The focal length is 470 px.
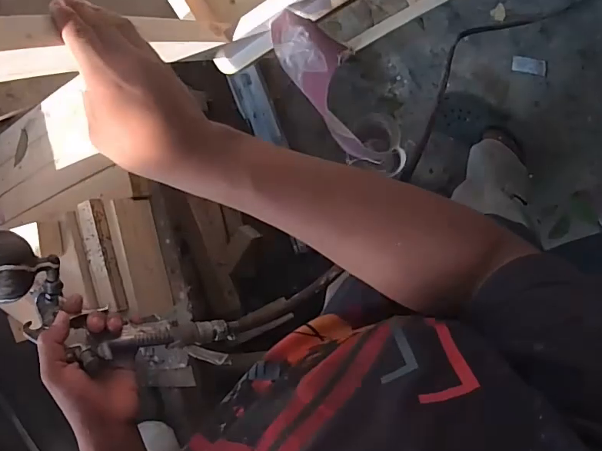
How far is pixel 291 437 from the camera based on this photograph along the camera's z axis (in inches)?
9.33

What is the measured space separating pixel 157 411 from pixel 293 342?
845 millimetres

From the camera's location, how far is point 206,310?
1.458 metres

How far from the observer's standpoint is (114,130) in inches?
12.23

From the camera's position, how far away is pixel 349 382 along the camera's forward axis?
0.263 metres

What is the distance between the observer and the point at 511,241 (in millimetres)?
318

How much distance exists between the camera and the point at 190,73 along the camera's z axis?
1.400 m

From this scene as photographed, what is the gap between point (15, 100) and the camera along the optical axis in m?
0.975

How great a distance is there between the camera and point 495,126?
48.18 inches

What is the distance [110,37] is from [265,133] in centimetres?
111.2

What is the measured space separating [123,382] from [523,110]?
1.225 meters

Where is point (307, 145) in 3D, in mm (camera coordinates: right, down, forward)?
(24, -250, 1475)

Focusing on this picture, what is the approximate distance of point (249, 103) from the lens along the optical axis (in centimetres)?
138.0

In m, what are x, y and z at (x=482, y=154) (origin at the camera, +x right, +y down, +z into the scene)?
(0.351, -0.134, 0.848)

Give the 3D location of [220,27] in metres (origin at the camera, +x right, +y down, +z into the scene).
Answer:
(-0.092, -0.251, 0.556)
